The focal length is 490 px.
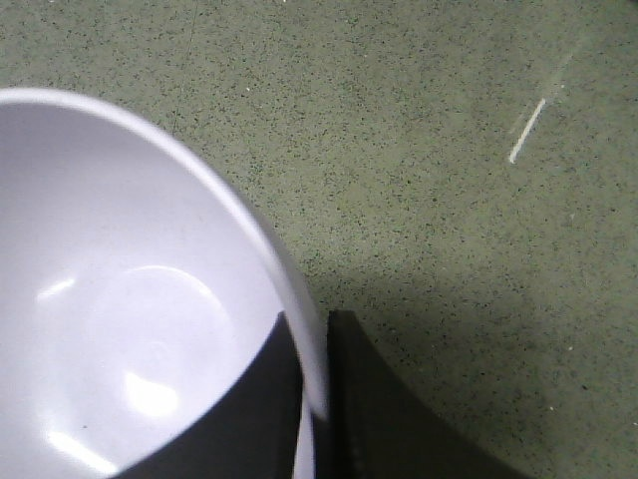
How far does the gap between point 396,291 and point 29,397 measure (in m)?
0.285

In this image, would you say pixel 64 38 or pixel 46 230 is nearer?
pixel 46 230

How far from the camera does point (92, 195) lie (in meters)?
0.135

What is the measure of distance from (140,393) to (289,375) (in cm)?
8.2

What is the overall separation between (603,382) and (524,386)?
5.7 cm

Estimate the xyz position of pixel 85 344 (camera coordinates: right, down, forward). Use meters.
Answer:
(-0.071, 0.037, 0.151)

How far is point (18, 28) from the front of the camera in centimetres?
51.4

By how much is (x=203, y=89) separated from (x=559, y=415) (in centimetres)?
40.5

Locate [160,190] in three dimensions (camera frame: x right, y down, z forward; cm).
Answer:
(-4.1, -0.9, 13.1)

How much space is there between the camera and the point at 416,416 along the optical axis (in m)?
0.075

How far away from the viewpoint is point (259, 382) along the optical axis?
0.274 feet

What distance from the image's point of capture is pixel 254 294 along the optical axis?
0.134 metres

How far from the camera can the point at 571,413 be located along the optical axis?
1.160 feet

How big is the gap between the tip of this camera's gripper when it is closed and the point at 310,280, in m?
0.276

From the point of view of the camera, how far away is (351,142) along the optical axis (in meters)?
0.448

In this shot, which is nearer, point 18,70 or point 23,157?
point 23,157

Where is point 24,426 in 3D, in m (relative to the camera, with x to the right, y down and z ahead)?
(-0.086, 0.060, 0.146)

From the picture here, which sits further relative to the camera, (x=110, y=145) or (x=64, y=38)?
(x=64, y=38)

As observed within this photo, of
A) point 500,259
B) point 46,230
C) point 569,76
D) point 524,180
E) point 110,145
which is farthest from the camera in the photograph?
point 569,76

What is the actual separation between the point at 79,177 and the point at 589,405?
369mm

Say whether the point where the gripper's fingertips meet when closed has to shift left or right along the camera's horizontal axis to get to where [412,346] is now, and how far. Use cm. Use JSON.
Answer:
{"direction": "right", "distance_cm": 7.1}

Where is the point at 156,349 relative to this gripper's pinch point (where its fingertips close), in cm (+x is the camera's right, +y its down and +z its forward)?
(-4.8, 0.7, 2.7)

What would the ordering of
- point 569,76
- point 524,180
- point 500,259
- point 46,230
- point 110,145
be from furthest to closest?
point 569,76 > point 524,180 > point 500,259 > point 46,230 > point 110,145

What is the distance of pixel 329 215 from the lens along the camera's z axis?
1.374 ft

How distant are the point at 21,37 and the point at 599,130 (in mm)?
571

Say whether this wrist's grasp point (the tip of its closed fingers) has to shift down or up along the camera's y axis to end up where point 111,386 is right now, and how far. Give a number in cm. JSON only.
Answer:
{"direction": "down", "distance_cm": 1.9}

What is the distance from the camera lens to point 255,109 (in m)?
0.464
